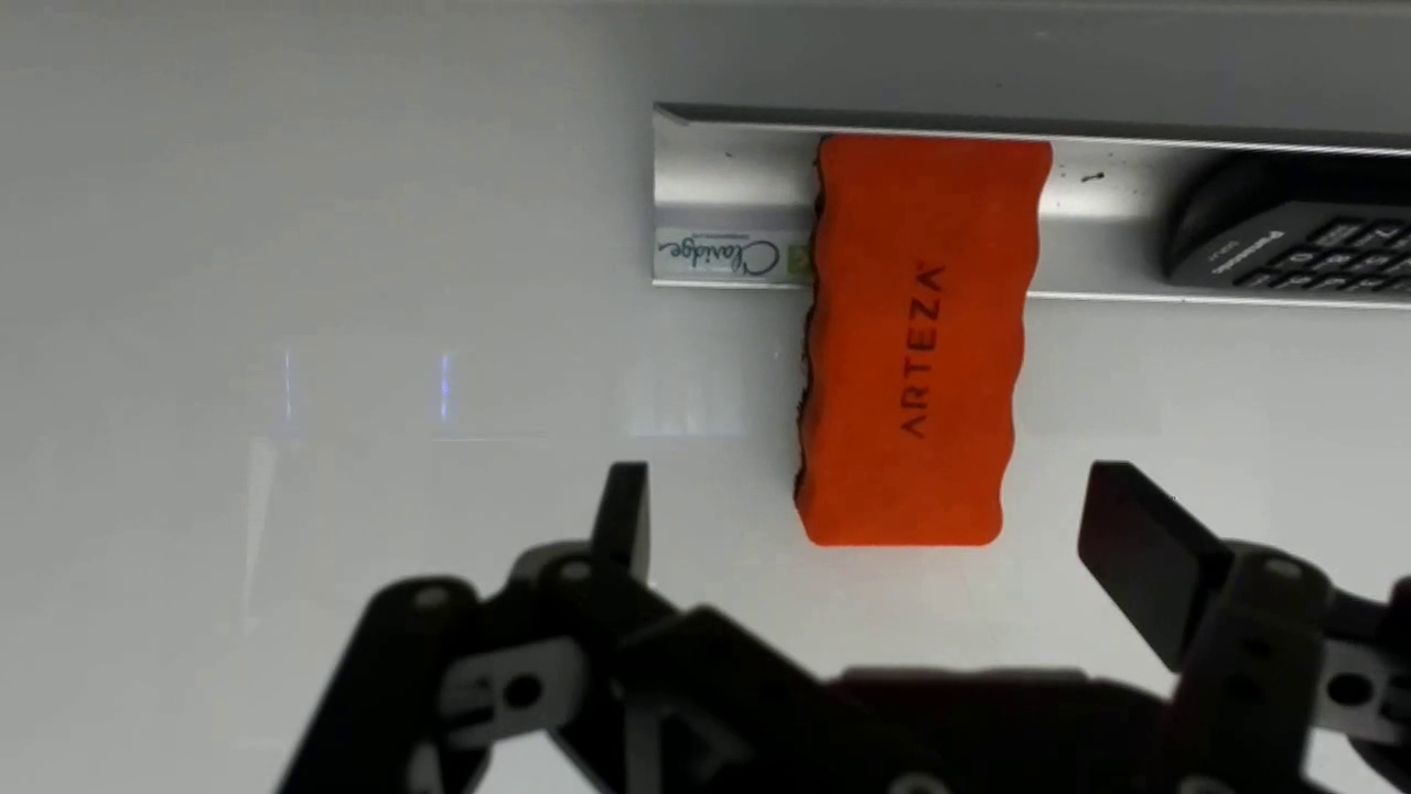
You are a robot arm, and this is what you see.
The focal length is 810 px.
In real life, the orange-red eraser located at x=921, y=342 is about 0.106m long.
In reality, the orange-red eraser located at x=921, y=342 is 0.056m wide.
The distance from the camera to the tray located at x=726, y=183 is 0.236m.
Of the two, the orange-red eraser located at x=921, y=342 and the whiteboard located at x=331, y=220, the farther is the whiteboard.
